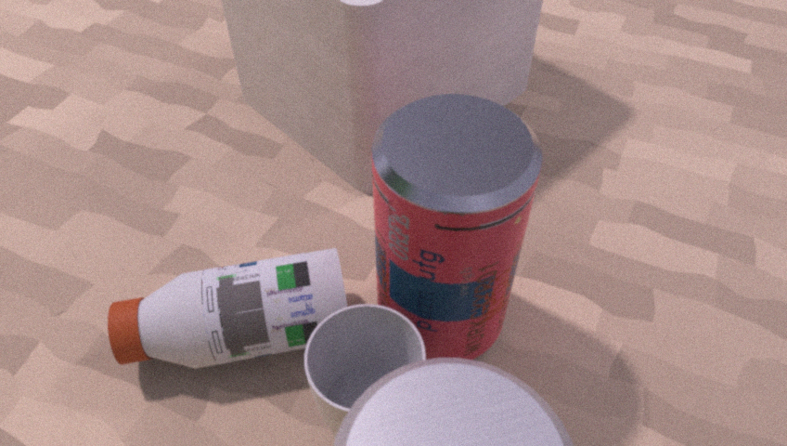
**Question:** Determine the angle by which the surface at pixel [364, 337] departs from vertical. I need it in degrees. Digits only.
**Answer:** 5

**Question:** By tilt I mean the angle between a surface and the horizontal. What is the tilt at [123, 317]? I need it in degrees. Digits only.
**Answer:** 7

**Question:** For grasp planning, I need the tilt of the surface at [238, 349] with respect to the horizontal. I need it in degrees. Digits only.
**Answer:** 84

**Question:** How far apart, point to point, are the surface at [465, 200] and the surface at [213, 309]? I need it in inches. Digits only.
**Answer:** 5

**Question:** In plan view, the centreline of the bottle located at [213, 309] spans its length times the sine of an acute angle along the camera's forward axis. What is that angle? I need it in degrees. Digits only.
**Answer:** 12

